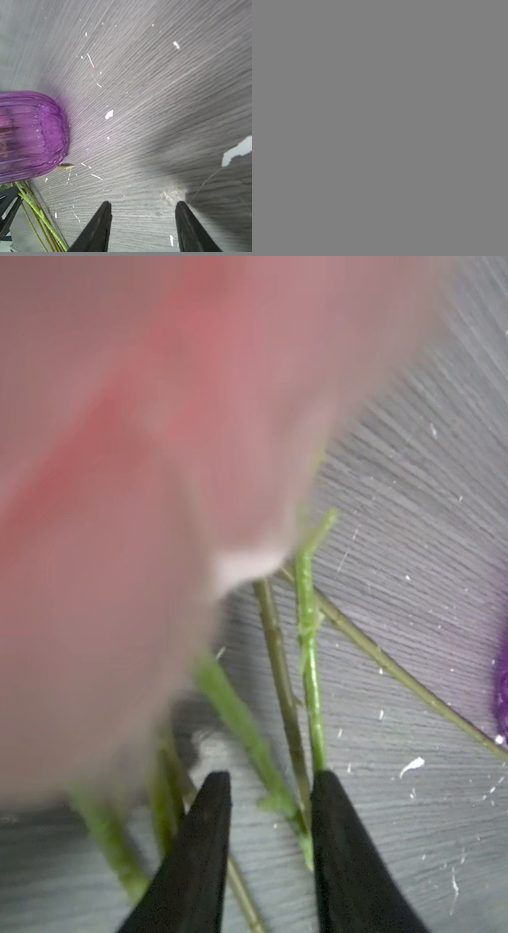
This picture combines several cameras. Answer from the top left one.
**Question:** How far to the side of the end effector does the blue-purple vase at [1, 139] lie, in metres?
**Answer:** I'd say 0.149 m to the left.

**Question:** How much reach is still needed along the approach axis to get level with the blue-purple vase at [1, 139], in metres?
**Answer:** About 0.067 m.

